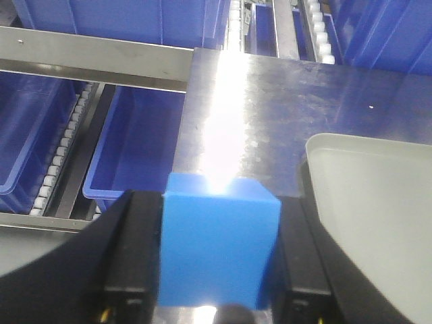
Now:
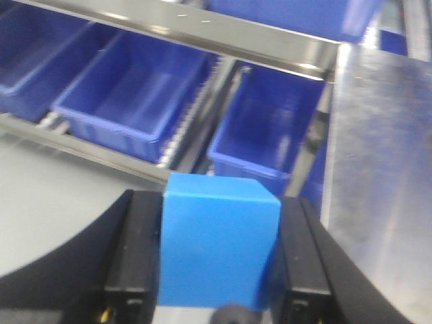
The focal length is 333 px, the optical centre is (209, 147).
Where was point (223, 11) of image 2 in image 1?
[40, 25]
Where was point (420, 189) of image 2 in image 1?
hidden
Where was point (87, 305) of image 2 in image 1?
on the gripper
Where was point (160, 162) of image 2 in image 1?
[34, 207]
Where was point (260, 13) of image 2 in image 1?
[90, 23]
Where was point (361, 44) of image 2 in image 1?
[221, 48]
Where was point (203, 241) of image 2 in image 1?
moved
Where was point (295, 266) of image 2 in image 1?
on the gripper
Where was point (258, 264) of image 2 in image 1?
moved
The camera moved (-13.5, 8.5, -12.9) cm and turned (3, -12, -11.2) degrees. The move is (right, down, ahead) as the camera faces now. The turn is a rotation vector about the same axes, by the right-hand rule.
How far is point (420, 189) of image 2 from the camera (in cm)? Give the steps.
In image 1: hidden, so can't triangulate
Estimated depth ≈ 39.2 cm
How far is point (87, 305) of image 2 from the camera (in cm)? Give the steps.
In image 1: it moves with the camera, so can't triangulate
Estimated depth ≈ 6.4 cm
